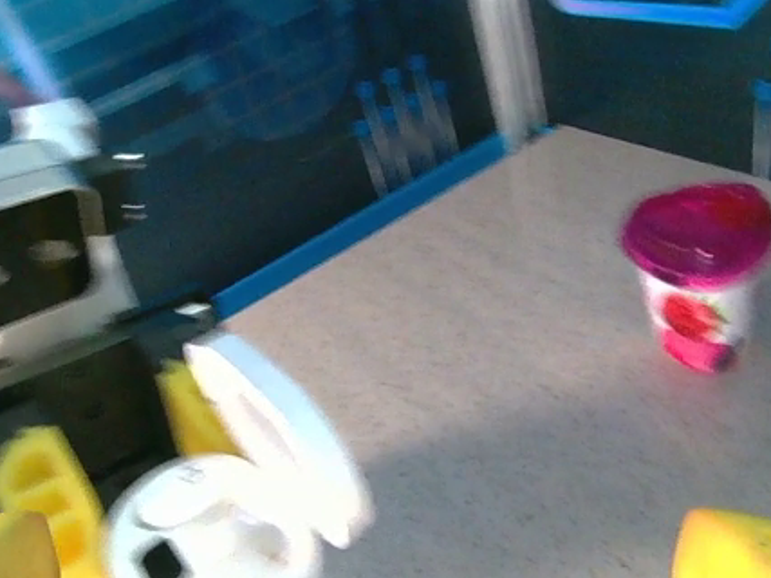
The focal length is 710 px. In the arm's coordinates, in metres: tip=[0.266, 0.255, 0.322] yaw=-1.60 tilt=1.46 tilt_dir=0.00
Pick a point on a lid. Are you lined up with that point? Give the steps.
Lid: at (701, 237)
Going straight down, the gripper lands: below the picture
Offset right in the picture ≈ 0.169 m
Offset up in the picture ≈ 0.330 m
Picture right, in the arm's axes = (cos(yaw), sin(yaw)) = (cos(-1.60), sin(-1.60)) = (-0.029, -1.000)
Picture up, in the arm's axes = (-sin(yaw), cos(yaw)) = (1.000, -0.029)
Move = offset right * picture right + offset up * picture up = 0.169 * (-0.029, -1.000) + 0.330 * (1.000, -0.029) = (0.325, -0.179) m
Goal = tip + move = (0.266, 0.255) + (0.325, -0.179) = (0.591, 0.076) m
Distance to move = sqrt(0.325^2 + (-0.179)^2) = 0.371 m
Lined up (within 0.02 m)? 0.371 >= 0.02, so no
